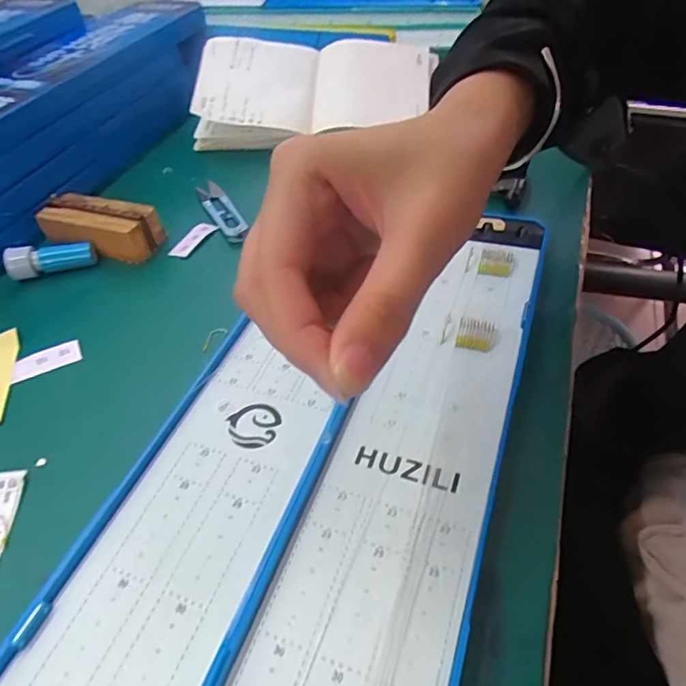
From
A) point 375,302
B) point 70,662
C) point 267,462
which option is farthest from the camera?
point 267,462

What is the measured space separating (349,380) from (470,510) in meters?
0.134

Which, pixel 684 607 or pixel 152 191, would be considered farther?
pixel 152 191

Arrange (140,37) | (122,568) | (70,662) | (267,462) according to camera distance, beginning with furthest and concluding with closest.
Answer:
1. (140,37)
2. (267,462)
3. (122,568)
4. (70,662)

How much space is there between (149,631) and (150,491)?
67mm

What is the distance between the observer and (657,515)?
0.336 meters

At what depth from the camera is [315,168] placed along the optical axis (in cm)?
16.2

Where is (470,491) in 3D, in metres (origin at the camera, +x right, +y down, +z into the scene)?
(0.062, 0.072, 0.251)

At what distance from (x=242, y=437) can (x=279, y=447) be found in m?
0.022

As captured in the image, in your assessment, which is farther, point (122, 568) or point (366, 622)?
point (122, 568)

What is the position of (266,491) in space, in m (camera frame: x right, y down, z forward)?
(-0.039, 0.075, 0.261)

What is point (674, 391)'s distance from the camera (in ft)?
1.119

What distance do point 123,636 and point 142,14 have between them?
611 millimetres

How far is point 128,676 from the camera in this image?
20.9 centimetres

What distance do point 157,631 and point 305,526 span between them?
7.5 cm

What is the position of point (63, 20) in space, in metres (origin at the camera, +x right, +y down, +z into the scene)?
(-0.285, -0.328, 0.530)

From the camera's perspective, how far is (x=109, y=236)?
40.0cm

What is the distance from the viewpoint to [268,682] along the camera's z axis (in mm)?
204

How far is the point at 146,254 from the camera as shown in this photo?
41.5 centimetres

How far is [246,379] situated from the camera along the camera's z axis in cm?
31.3

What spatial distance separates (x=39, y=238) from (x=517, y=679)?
1.546 feet

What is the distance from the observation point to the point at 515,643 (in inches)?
8.27
